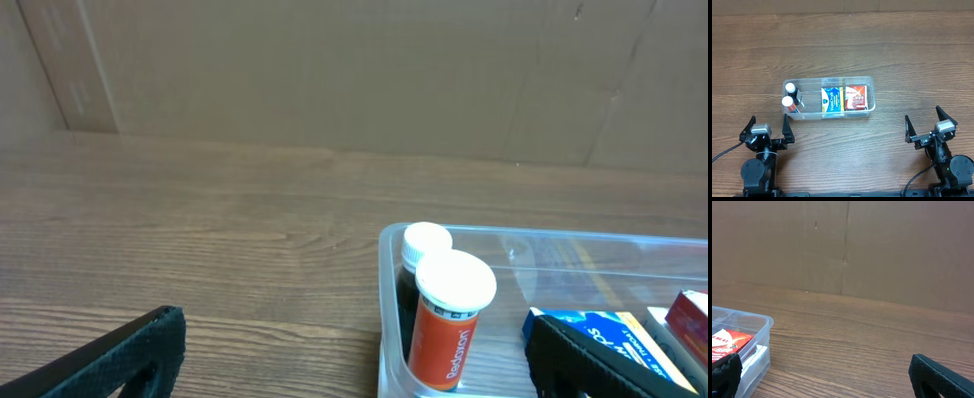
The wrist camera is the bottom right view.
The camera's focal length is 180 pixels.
What's the spacing between the jaw tips and the red box seen at x=715, y=346? Tell me briefly.
Answer:
The red box seen at x=715, y=346 sits 24.0 cm from the gripper's fingertips.
